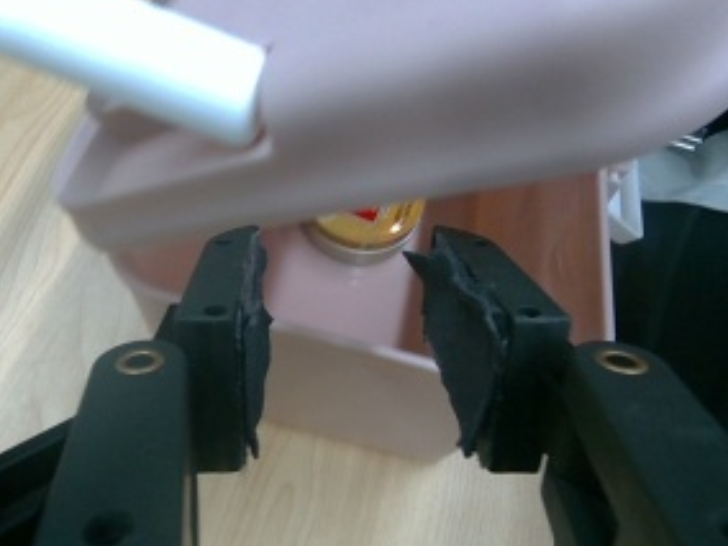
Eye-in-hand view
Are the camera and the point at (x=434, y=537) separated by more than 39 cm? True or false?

false

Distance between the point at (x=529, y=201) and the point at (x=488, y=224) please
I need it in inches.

Roughly 1.5 in in a straight line.

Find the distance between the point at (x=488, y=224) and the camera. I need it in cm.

The point at (x=488, y=224) sits about 32.2 cm away.

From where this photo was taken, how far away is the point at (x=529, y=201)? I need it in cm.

About 28.8 cm from the camera.

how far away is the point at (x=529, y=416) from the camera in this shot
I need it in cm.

Roughly 8.6 cm from the viewpoint.

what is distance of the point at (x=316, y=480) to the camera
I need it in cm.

About 26.2 cm.

